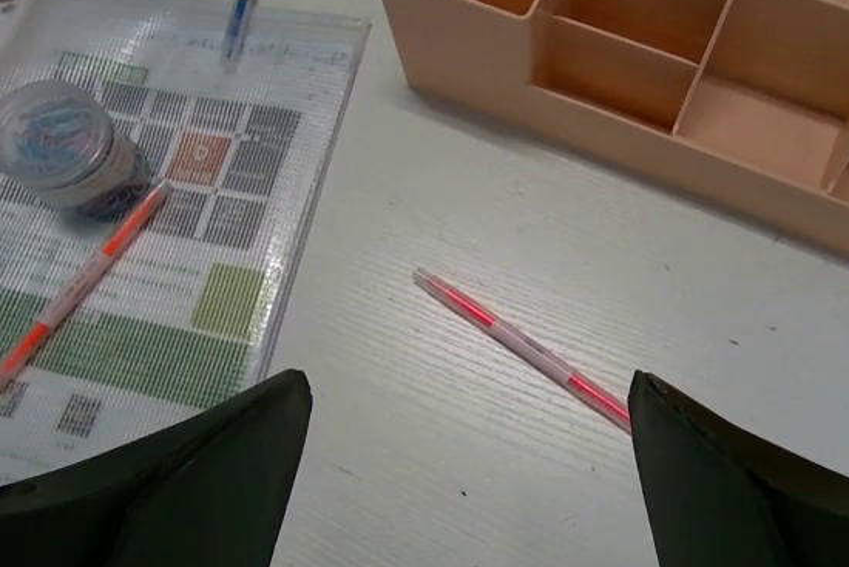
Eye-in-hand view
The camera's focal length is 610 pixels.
Q1. Where is the blue pen left-right relative to the gripper fingers, and how far, in mm?
A1. 157 mm left.

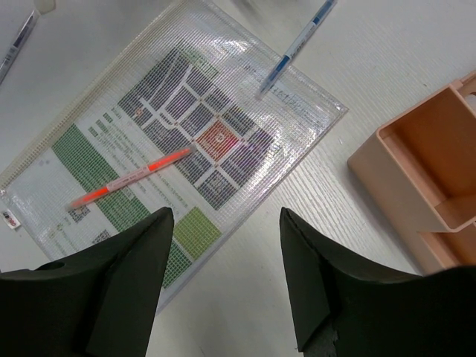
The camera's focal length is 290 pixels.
Q2. Where is the orange highlighter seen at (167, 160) left-right relative to the gripper fingers, and how far, in mm?
A2. 68 mm left.

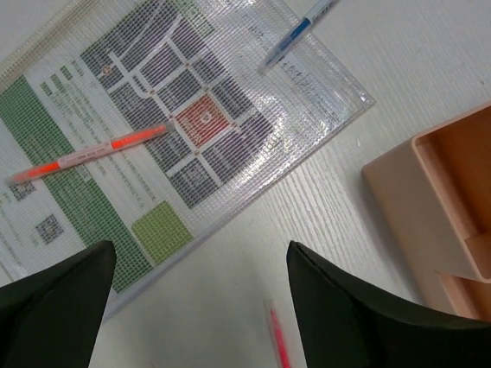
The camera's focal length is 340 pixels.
Q3. Where is the blue pen left-right relative to the gripper fingers, and how far, in mm?
A3. 55 mm right.

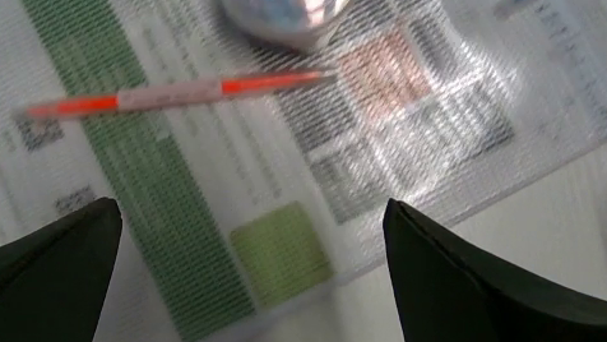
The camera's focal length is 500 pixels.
Q4. Where is the orange highlighter left-right relative to the gripper fingers, and how far, in mm?
A4. 26 mm left.

